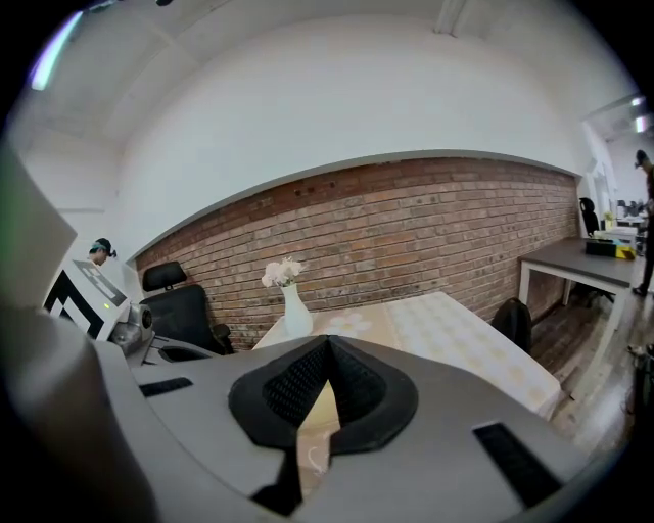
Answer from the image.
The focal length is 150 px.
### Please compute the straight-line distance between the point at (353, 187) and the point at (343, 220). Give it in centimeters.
18.7 centimetres

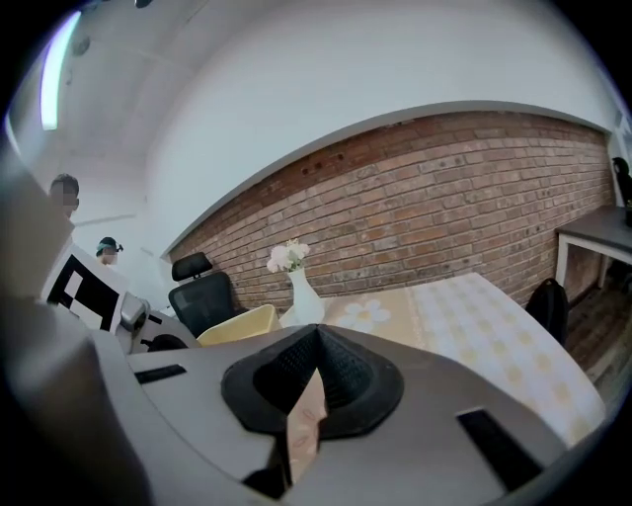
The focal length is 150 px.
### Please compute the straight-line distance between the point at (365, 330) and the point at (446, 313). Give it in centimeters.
23.7 centimetres

